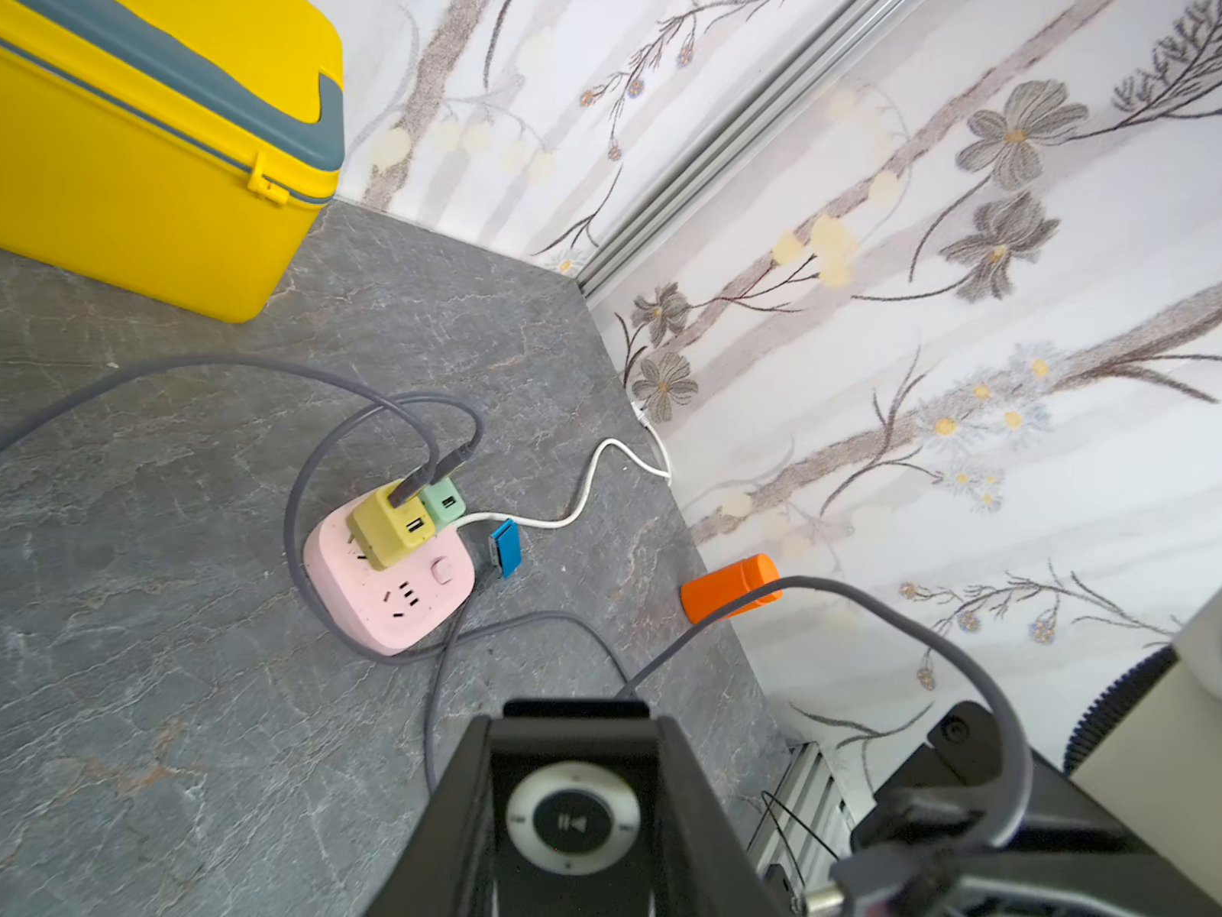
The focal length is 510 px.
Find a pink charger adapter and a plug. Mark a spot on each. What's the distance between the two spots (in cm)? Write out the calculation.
Pink charger adapter: pixel (386, 606), depth ~ 32.6 cm
Plug: pixel (391, 529), depth ~ 30.6 cm
Difference across the image ~ 5.0 cm
Depth difference = 32.6 - 30.6 = 2.0 cm
Straight-line distance = sqrt(difference across the image**2 + depth difference**2) = sqrt(5.0**2 + 2.0**2) = 5.4 cm
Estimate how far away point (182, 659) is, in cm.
26.5
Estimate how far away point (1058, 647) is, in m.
0.563
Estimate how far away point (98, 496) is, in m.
0.270
